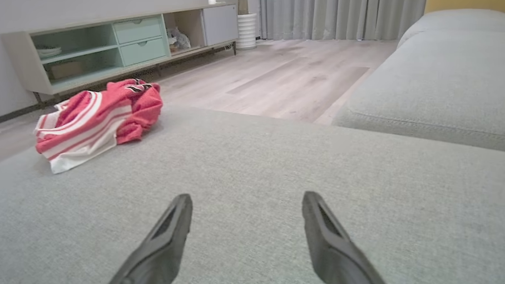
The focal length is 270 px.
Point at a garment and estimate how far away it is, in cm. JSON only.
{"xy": [103, 119], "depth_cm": 36.3}
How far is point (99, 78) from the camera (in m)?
1.860
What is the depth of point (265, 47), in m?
3.209
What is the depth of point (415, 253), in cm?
18.0
